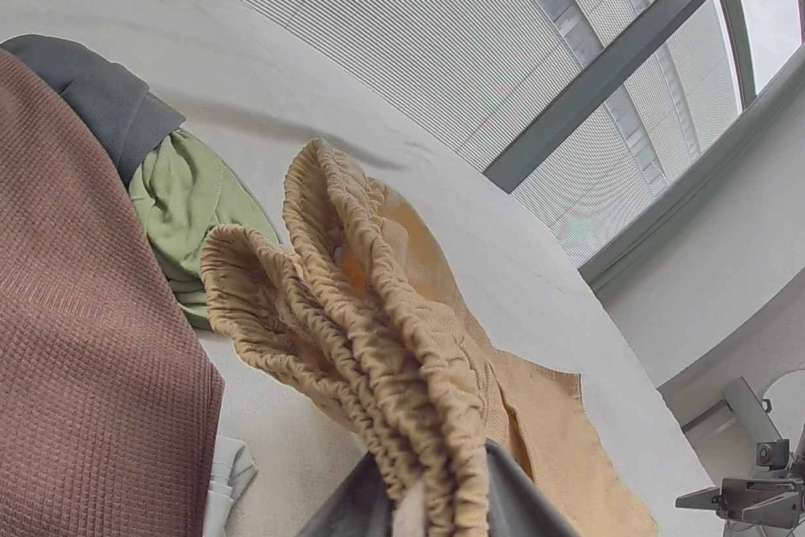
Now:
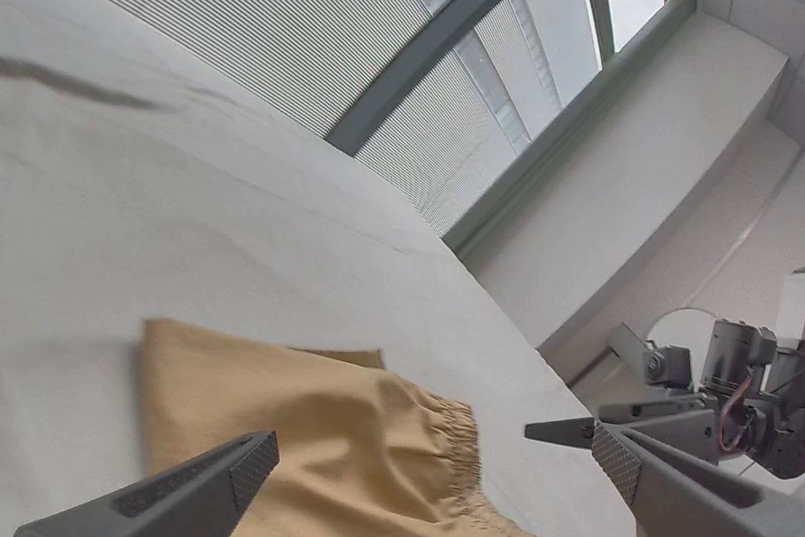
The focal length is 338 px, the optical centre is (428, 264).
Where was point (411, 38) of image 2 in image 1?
[566, 86]
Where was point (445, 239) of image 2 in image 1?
[582, 273]
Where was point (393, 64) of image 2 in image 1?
[548, 111]
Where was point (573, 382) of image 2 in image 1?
[687, 426]
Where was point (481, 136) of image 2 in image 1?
[623, 178]
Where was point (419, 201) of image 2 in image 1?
[561, 238]
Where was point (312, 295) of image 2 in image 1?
[529, 330]
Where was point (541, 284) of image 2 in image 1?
[667, 327]
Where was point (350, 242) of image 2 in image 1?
[535, 284]
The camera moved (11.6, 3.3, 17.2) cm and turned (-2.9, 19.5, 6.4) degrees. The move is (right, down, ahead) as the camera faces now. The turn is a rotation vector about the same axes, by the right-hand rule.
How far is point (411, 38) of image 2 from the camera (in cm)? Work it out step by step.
Match in image 1: (566, 86)
Lens distortion: too large to triangulate
Depth by eye ≈ 123.4 cm
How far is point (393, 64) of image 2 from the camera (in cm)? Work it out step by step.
Match in image 1: (548, 111)
Lens distortion: too large to triangulate
Depth by eye ≈ 126.4 cm
